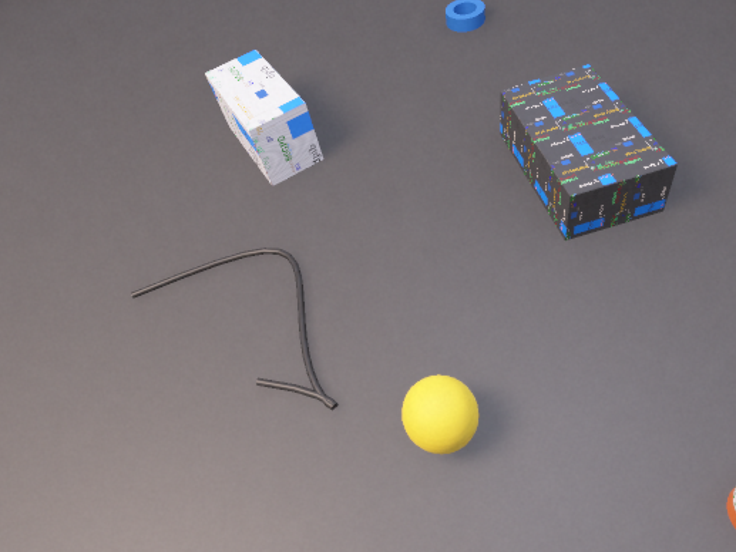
Q: How much distance separates the camera from the ball seen at (440,414)? Give it in meters. Answer in a sentence.
A: It's about 0.419 m away.
Q: What distance separates the point at (543,171) from the camera? Give it in meters. Answer in a sentence.
A: I'd estimate 0.555 m.
Q: What's the depth of the point at (460,426) in this frame? Give it in meters. Answer in a sentence.
A: The camera is 0.421 m from the point at (460,426).
Q: Is it the case that the box seen at (265,115) is closer to the camera than the point at (382,399)?
A: no
Q: What depth does the camera see the point at (572,211) at? Give it in meters. Tell me briefly.
A: 0.523 m or so.
Q: Please report the distance between the lens and the point at (518,90). Give it in meters. Tell me briefly.
A: 0.603 m, roughly.
Q: Please tell me the depth of the point at (77,236) as seen from the camera. Give it in meters. Tell me briefly.
A: Maybe 0.686 m.
